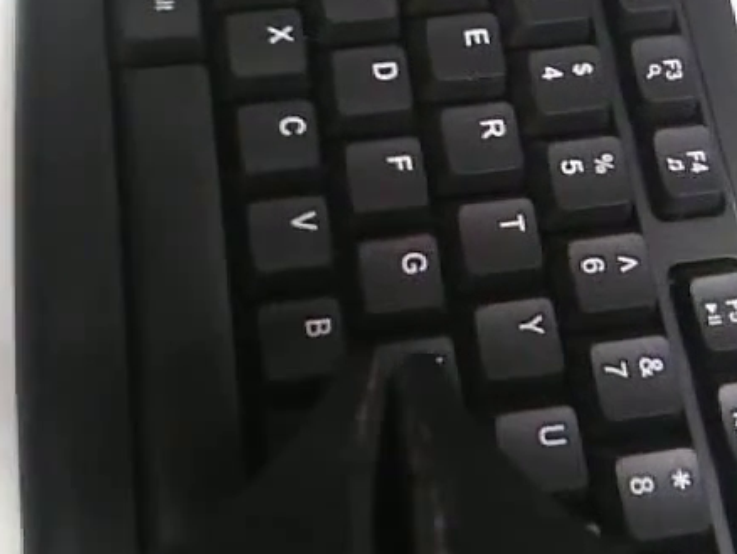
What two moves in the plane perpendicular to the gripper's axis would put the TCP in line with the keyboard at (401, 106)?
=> Right: 0.003 meters / up: 0.040 meters.
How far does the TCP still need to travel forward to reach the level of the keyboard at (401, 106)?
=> Roughly 0.055 meters.
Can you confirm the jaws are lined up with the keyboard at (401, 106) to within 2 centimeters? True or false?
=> false
